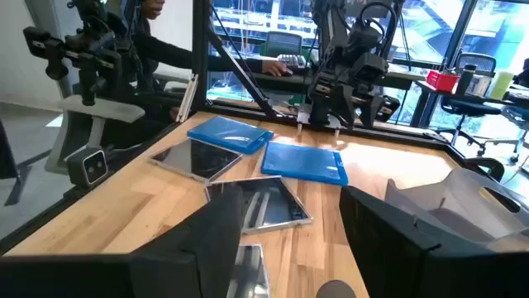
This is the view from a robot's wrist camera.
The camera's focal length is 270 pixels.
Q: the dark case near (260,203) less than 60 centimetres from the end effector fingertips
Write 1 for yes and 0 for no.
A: 1
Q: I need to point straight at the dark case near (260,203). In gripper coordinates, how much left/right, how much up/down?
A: left by 1.9 centimetres; down by 17.4 centimetres
